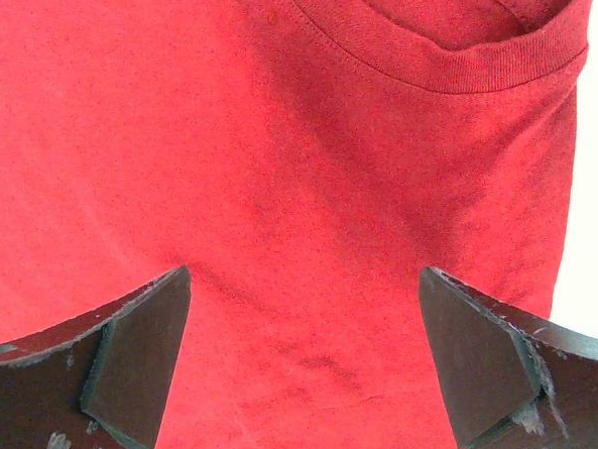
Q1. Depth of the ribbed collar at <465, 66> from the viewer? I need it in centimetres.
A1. 15.1

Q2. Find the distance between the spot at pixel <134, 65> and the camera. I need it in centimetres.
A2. 19.7

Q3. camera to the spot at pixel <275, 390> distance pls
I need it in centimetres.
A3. 22.5

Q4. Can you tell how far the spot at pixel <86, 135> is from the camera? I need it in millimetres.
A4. 217

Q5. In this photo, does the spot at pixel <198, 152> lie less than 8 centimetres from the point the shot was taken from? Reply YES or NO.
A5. NO

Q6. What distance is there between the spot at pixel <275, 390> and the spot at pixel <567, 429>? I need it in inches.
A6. 7.2

